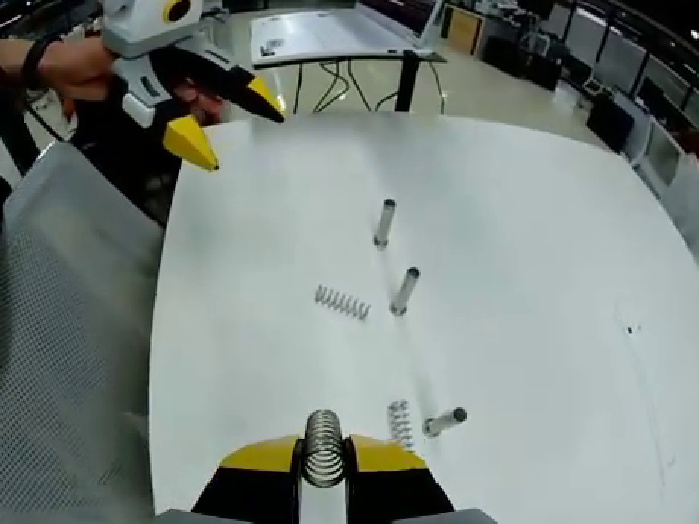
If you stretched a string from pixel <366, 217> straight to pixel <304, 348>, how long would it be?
Roughly 17.3 cm in a straight line.
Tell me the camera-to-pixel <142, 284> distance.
Estimated at 29.5 cm.
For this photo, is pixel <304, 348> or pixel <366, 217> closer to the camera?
Pixel <304, 348> is the nearer one.
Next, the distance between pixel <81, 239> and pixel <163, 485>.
I get 23.6 cm.
